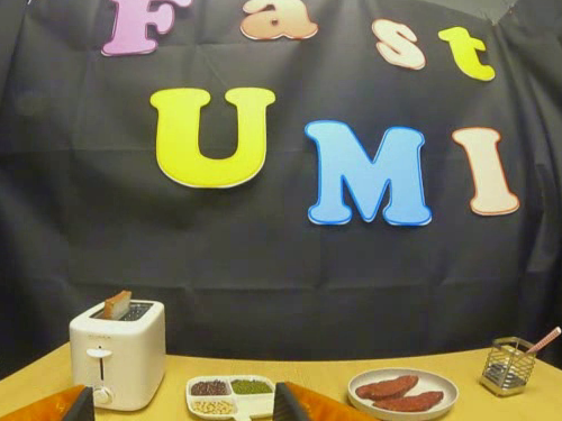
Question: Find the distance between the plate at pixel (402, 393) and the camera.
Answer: Approximately 535 mm.

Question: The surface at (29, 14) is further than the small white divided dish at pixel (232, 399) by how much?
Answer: Approximately 379 mm.

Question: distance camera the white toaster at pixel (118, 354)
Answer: Approximately 415 mm.

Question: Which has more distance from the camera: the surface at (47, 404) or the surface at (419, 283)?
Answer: The surface at (419, 283).

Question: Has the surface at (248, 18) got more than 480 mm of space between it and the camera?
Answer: Yes.

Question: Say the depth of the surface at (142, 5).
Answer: Approximately 954 mm.

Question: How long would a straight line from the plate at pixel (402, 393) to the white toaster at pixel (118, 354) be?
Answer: Approximately 470 mm.

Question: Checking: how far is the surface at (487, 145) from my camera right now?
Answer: Approximately 987 mm.

